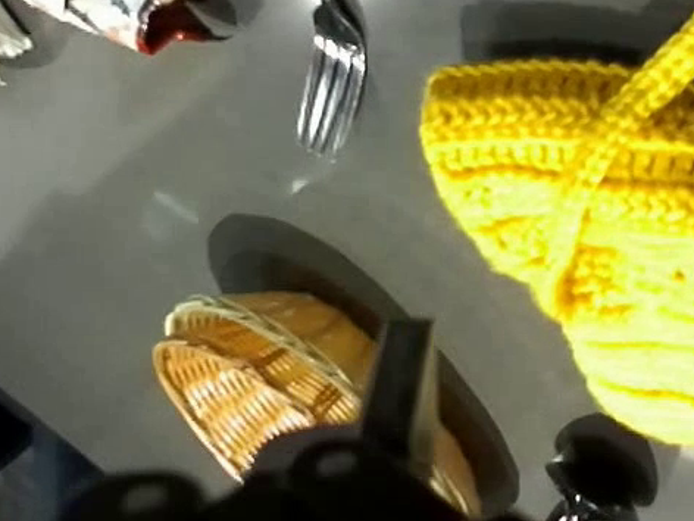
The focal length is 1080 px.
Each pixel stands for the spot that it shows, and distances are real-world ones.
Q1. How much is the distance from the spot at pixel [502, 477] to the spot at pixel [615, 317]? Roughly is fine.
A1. 25 cm

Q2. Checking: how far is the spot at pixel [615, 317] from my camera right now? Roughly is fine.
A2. 40 cm

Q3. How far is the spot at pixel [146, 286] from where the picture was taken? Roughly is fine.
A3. 76 cm

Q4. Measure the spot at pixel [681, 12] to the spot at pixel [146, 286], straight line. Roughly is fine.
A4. 49 cm

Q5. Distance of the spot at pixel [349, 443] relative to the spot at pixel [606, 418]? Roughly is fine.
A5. 43 cm

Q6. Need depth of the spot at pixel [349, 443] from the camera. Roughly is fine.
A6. 12 cm

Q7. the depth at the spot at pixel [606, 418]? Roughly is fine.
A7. 52 cm

